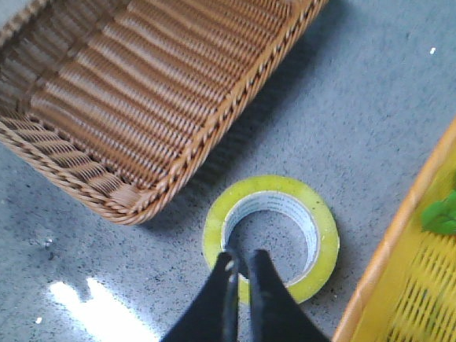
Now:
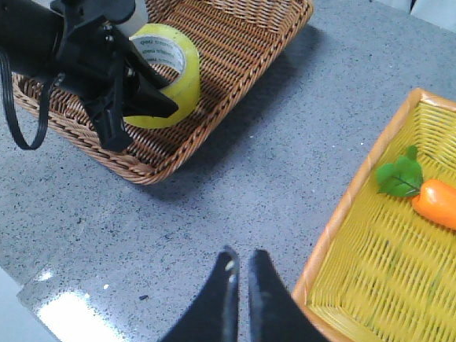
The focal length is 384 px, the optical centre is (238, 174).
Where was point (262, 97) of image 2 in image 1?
[272, 92]
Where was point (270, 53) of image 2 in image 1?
[286, 40]
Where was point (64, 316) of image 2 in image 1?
out of view
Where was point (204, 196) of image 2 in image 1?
[201, 224]
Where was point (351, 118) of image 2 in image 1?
[382, 121]
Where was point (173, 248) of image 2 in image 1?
[165, 294]
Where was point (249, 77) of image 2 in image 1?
[258, 74]
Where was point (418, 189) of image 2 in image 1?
out of view
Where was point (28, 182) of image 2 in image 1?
out of view
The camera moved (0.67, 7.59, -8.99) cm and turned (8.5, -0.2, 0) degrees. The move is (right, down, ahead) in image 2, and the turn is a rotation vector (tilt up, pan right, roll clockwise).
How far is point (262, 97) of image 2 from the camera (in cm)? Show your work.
In image 1: (272, 92)
Lens distortion: small
With the camera's turn undone = (272, 92) rotated by (-8.5, 0.2, 0) degrees = (273, 150)
Parallax in y = 150 - 97 = 53 px
Pixels from centre = 150 - 174 = -24 px
Depth = (focal length · move down - pixels from centre · move ahead) / parallax = (384 · 7.59 - (-24) · (-8.99)) / 53 = (2914.56 - 215.76) / 53 = 2698.8 / 53 = 50.9 cm
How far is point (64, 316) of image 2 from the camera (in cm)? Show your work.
In image 1: out of view, so can't triangulate
Depth ≈ 38.5 cm
